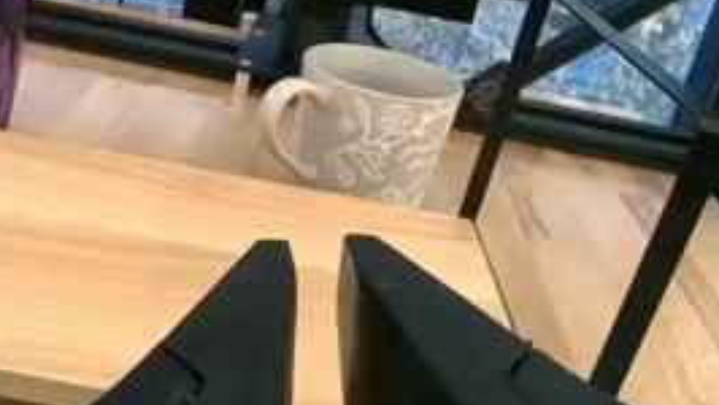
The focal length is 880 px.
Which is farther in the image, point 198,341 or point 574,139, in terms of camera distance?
point 574,139

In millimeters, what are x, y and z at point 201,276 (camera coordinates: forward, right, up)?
(377, -69, -32)

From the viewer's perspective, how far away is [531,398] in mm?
70

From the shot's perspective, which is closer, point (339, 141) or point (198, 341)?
point (198, 341)

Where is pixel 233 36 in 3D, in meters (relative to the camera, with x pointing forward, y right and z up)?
(0.857, -0.127, 0.166)

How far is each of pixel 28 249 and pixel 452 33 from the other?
914 millimetres

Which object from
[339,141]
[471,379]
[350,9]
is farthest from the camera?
[350,9]

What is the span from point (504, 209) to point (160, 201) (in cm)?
29.3

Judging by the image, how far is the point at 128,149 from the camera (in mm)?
585

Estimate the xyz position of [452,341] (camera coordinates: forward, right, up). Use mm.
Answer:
(79, 8, -12)

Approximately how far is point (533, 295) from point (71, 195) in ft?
0.899

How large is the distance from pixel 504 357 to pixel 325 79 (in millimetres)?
453

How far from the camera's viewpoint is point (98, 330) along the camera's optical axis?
325 millimetres

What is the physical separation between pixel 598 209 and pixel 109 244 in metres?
0.421

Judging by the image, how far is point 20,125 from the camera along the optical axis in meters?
0.574

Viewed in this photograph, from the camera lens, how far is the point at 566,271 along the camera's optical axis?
0.576 m

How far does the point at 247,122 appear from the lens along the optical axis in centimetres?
67.9

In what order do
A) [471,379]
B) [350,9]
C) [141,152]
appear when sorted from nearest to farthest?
[471,379]
[141,152]
[350,9]

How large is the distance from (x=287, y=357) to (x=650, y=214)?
2.178 feet

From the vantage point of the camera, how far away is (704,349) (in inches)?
20.70

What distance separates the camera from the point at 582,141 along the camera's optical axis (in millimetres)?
794

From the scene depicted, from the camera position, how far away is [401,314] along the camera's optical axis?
8.5cm

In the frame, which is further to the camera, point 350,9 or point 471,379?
point 350,9
